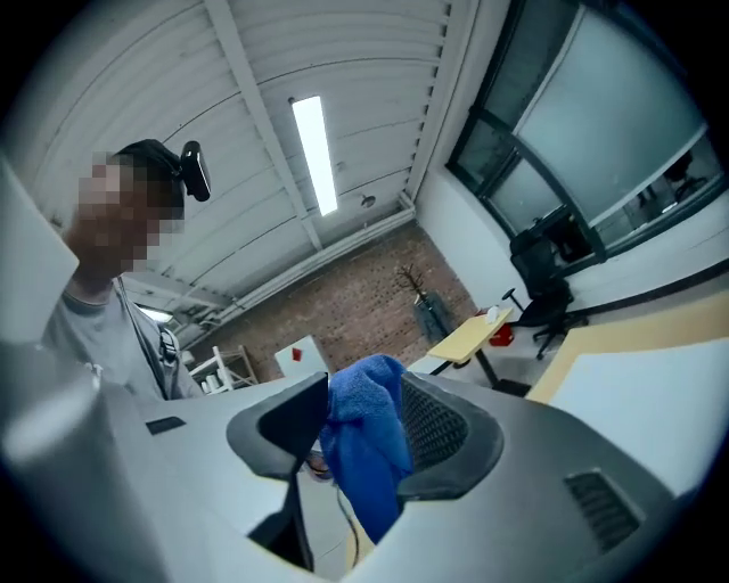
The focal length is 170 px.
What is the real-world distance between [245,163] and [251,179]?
0.595 feet

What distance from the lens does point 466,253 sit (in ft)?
8.08

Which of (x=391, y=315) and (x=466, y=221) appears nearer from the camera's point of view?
(x=466, y=221)

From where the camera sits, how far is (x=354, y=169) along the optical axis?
192.0 centimetres

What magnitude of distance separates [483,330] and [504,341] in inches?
50.02

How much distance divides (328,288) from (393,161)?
7.292 ft

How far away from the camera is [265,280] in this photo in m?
3.00

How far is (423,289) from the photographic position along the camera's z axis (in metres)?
2.89

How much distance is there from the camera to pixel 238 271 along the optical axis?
2342 mm

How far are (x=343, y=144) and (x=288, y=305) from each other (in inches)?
97.96

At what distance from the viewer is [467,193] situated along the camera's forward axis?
2.04 meters

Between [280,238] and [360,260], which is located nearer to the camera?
[280,238]

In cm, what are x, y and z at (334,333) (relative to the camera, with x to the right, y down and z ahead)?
(-43.2, 69.9, 273.1)

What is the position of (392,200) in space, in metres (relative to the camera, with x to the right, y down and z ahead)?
(0.587, -1.668, 2.999)

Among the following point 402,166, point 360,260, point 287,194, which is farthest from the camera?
point 360,260

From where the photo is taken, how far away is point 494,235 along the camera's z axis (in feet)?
6.14

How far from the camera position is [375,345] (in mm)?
2689

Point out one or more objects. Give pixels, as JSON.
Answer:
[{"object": "cloth", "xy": [365, 438]}]
